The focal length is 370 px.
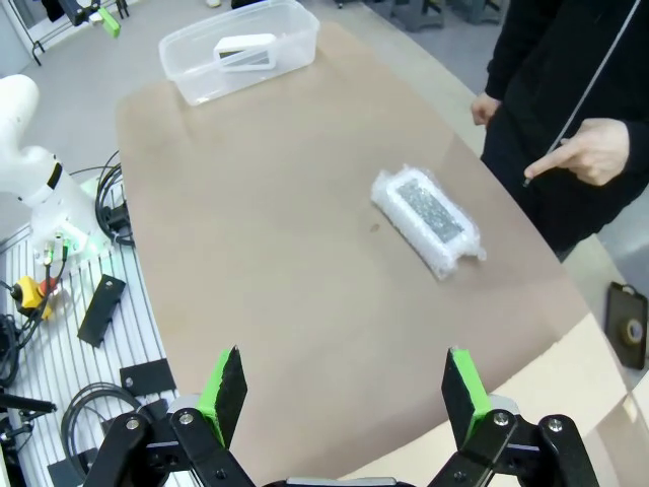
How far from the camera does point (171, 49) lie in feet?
2.28

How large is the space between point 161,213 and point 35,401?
41.0 cm

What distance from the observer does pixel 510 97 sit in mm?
600

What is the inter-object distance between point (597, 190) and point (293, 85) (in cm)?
62.7

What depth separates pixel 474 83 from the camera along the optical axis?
77.83 inches

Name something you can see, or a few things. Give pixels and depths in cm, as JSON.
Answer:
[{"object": "bare unwrapped clock", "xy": [246, 52], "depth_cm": 61.2}]

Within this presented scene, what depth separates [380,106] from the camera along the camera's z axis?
0.67 m

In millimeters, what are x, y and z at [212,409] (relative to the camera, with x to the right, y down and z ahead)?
(-36, 51, 109)

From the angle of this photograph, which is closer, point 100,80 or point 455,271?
point 455,271

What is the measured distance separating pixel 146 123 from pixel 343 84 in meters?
0.42

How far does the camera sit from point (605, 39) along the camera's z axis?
1.162ft

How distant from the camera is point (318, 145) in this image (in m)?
0.63

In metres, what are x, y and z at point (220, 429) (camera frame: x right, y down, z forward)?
(-0.034, 0.059, 0.109)

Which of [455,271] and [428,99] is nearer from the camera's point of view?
[455,271]

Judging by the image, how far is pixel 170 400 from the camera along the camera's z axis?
0.57 m

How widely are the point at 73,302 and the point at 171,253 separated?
13.56 inches

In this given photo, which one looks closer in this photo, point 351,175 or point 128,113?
point 351,175

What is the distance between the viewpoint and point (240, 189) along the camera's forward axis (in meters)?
0.59
